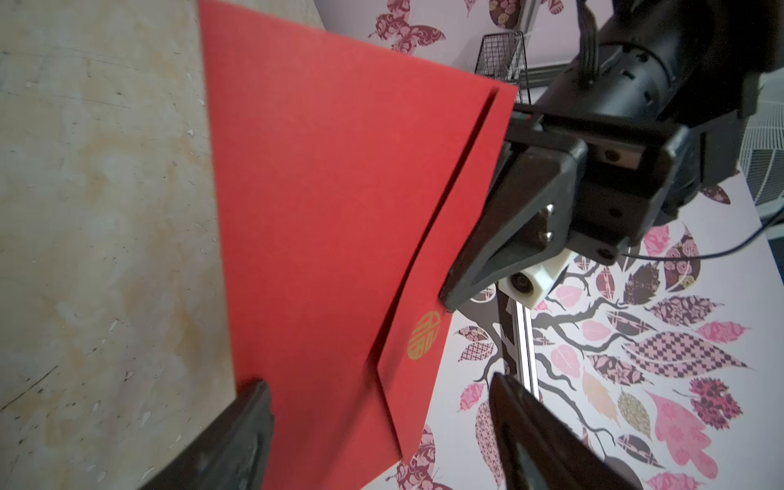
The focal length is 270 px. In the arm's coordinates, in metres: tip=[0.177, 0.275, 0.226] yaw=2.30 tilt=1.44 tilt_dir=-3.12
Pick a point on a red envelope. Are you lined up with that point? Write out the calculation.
Red envelope: pixel (357, 135)
Where the gripper would land, going straight down: (295, 389)
Error right in the image ≈ -0.043 m (as if seen from straight overhead; perspective puts the point's pixel right of the landing spot)
Error up in the image ≈ 0.067 m
Image right, in the arm's axes = (cos(yaw), sin(yaw)) = (cos(2.30), sin(2.30)) = (-0.666, 0.746)
Image up, in the arm's axes = (-sin(yaw), cos(yaw)) = (-0.746, -0.666)
Move = error right × image right + error up × image up = -0.043 × (-0.666, 0.746) + 0.067 × (-0.746, -0.666) = (-0.021, -0.077) m
Target = tip + move = (0.177, 0.275) + (-0.021, -0.077) = (0.156, 0.198) m
Distance to move = √((-0.021)² + (-0.077)²) = 0.080 m
Lined up (within 0.02 m)? 0.080 ≥ 0.02, so no
